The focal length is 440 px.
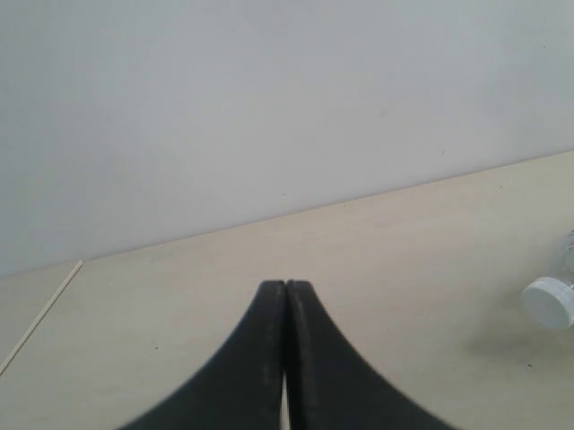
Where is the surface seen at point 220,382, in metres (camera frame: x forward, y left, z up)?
(0.070, 0.010, -0.030)

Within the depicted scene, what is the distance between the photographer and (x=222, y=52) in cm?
57.8

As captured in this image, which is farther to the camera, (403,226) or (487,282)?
(403,226)

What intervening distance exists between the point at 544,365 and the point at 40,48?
63.6 cm

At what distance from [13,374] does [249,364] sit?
538mm

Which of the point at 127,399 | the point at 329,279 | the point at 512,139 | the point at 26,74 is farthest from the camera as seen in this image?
the point at 512,139

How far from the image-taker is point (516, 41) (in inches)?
23.32

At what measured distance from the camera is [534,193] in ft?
1.870

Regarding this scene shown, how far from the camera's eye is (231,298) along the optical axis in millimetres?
522

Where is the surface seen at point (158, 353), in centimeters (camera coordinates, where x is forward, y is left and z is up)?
(46.4, 13.3, -16.5)

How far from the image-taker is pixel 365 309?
446 mm

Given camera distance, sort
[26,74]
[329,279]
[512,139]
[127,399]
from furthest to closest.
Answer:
[512,139], [26,74], [329,279], [127,399]

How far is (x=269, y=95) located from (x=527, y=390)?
0.445 m

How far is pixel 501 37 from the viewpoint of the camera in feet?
1.933

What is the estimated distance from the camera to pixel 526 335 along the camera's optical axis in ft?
1.211

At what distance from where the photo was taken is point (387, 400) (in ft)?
0.217

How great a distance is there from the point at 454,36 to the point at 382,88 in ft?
0.361

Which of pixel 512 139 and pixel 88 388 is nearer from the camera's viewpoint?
pixel 88 388

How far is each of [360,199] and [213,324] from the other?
0.306 m

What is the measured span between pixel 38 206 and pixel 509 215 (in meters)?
0.656

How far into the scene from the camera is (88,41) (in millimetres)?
563

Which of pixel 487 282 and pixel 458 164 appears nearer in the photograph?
pixel 487 282

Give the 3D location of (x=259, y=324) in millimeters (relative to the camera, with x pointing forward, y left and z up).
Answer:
(90, 5, -26)
